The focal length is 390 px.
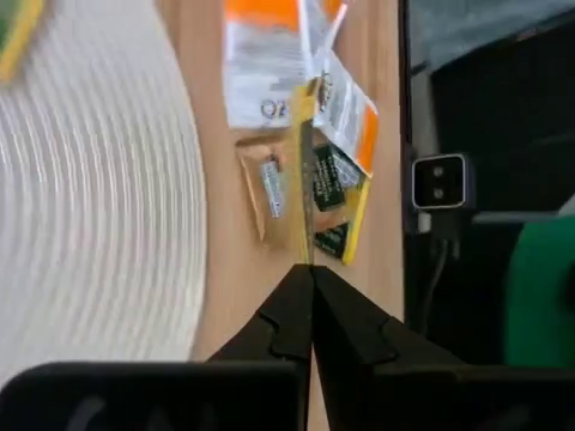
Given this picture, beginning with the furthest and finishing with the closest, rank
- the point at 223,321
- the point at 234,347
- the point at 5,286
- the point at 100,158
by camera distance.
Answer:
the point at 223,321, the point at 100,158, the point at 5,286, the point at 234,347

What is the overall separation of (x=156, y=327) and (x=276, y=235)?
0.274 ft

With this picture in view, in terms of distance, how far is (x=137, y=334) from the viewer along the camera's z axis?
0.541 ft

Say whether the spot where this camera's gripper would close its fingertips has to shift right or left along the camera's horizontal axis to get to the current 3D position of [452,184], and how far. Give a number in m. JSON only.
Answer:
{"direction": "right", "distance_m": 0.124}

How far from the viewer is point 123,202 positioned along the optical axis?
16.5 cm

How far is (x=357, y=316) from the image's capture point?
74mm

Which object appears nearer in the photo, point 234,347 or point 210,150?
point 234,347

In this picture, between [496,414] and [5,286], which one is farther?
[5,286]

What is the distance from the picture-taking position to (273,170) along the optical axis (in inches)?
8.91

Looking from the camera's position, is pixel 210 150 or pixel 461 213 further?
pixel 461 213

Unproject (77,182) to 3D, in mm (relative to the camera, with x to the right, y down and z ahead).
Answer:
(-84, -13, 153)

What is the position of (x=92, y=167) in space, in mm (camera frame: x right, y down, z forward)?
(-80, -20, 157)

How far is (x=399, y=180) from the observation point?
0.34 m

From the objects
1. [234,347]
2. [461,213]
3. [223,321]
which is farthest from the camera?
[461,213]

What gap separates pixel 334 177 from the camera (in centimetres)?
26.2

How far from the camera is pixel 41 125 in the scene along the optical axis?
0.14m

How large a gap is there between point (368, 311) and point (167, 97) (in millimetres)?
150

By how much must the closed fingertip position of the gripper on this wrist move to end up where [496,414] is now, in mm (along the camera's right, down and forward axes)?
(11, -1, -73)

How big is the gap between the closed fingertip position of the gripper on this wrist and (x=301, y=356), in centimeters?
5.0

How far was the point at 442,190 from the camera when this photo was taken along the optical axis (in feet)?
1.04

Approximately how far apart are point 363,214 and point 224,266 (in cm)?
13.3

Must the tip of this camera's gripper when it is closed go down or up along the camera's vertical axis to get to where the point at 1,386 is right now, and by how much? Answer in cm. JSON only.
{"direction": "down", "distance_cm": 3.9}

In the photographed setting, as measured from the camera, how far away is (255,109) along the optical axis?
22.2 centimetres

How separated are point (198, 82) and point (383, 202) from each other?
0.597 ft

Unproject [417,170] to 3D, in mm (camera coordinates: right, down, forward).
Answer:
(110, -38, 332)

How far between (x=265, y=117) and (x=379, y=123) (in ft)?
0.43
